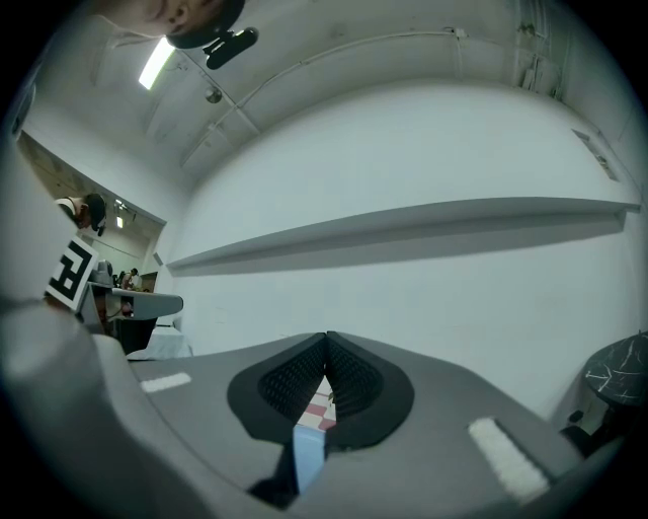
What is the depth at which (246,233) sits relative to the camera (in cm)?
83.0

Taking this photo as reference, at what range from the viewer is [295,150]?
0.955 meters

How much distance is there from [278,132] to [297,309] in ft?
5.431

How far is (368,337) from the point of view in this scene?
55.1 centimetres

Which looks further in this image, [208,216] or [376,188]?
[208,216]

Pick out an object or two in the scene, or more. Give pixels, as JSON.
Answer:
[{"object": "plate", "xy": [307, 448]}]

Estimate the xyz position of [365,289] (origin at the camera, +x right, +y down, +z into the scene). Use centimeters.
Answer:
(16.4, 14.1, 62.4)

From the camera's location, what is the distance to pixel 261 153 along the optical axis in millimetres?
1208

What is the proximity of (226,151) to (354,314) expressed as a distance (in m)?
2.636

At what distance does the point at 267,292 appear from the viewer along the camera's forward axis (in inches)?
32.45

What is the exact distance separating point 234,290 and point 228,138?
1991 mm

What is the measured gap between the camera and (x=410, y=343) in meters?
0.481

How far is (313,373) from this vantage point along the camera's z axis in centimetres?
8.7

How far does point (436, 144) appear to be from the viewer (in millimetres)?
524

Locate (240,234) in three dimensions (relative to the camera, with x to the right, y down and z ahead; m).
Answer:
(-0.521, -0.130, 0.852)

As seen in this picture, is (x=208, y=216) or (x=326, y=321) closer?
(x=326, y=321)

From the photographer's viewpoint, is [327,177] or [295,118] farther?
[295,118]

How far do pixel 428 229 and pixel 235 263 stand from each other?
1.230 metres
